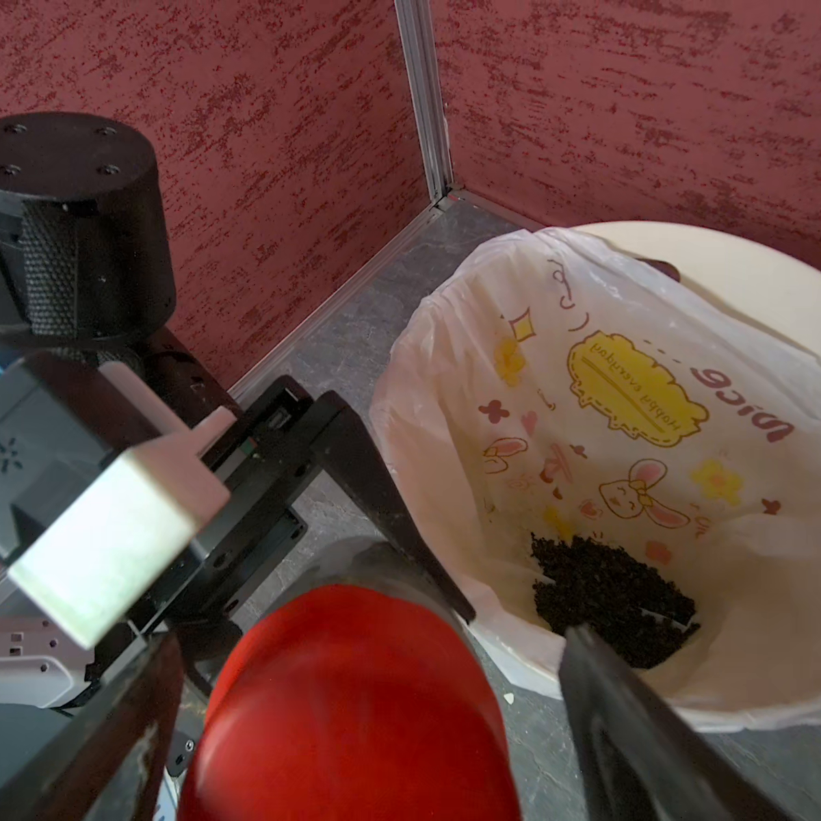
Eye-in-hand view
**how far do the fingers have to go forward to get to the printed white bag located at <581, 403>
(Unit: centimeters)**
About 26.1 centimetres.

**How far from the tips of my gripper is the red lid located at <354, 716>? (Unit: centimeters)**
About 1.3 centimetres.

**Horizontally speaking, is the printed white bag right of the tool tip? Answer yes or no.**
Yes.

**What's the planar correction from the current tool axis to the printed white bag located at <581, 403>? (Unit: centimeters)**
16.6 centimetres to the right / 7.4 centimetres down.

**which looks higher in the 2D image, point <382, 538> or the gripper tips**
Point <382, 538>.

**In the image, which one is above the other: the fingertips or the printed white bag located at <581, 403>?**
The printed white bag located at <581, 403>.

